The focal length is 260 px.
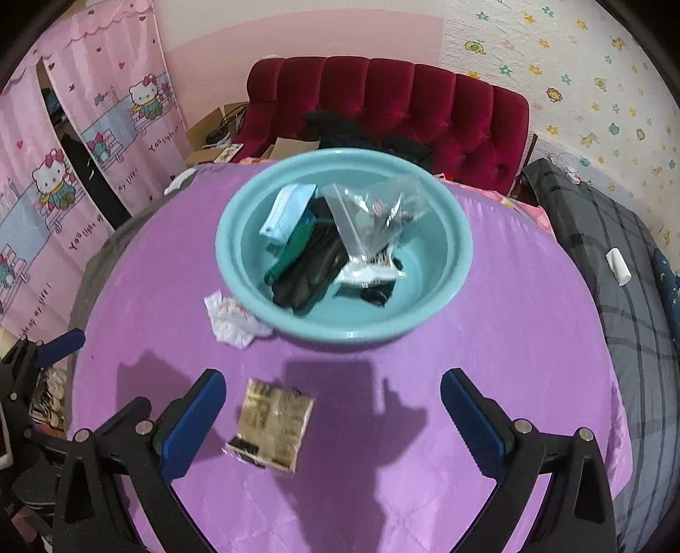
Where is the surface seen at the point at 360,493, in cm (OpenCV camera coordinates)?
(2.5, 19.6, 20.4)

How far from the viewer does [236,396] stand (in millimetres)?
258

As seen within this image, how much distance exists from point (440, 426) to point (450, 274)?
0.156 meters

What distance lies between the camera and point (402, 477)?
8.25 inches

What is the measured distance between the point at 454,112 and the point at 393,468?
115.6 centimetres

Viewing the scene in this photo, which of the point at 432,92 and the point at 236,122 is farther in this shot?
the point at 236,122

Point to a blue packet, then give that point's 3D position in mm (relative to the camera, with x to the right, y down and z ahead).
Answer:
(286, 214), at (-57, -95, 294)

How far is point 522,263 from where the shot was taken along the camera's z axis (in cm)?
32.6

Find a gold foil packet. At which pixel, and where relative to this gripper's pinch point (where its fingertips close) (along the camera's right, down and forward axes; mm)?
(272, 423), offset (-64, 90, 102)

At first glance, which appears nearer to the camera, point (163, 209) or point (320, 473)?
point (320, 473)

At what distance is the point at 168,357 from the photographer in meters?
0.275

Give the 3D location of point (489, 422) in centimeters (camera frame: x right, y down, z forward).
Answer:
(5.2, 4.3, 6.9)

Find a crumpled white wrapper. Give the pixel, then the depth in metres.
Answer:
(232, 318), 0.265 metres

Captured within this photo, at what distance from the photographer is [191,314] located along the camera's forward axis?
0.999 feet

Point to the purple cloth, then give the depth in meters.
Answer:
[510, 361], 0.257 meters

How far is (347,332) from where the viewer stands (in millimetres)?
191

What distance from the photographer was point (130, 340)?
11.14 inches

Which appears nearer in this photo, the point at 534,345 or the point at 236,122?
the point at 534,345

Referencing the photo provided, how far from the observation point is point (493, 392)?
0.241 meters

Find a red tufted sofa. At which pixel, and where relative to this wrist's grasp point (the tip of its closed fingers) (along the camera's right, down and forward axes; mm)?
[390, 102], offset (219, -803, 687)

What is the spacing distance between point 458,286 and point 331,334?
118 mm

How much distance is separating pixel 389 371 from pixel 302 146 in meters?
0.979

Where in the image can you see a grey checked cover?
(641, 354)
